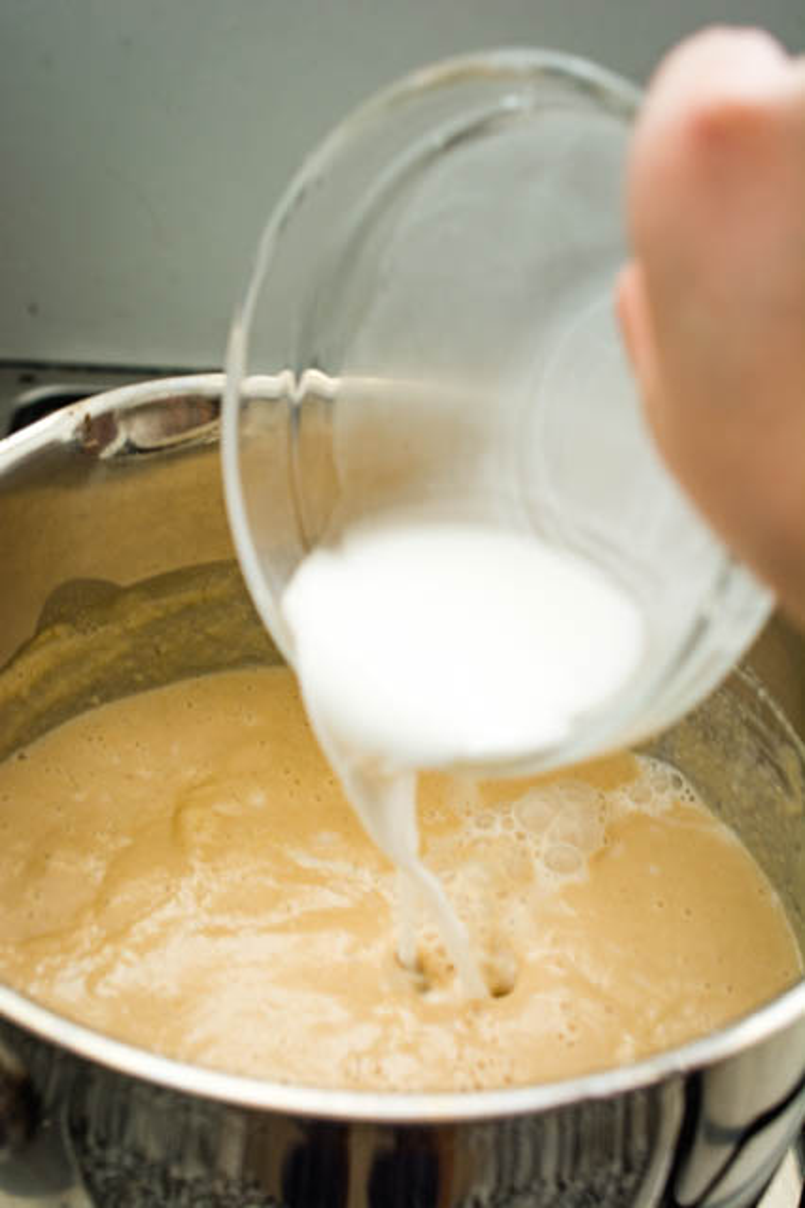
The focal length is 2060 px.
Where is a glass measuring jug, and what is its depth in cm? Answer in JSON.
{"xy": [473, 363], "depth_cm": 39.5}
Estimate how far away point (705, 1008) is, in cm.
48.5
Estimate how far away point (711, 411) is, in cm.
30.7
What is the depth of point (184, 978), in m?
0.481
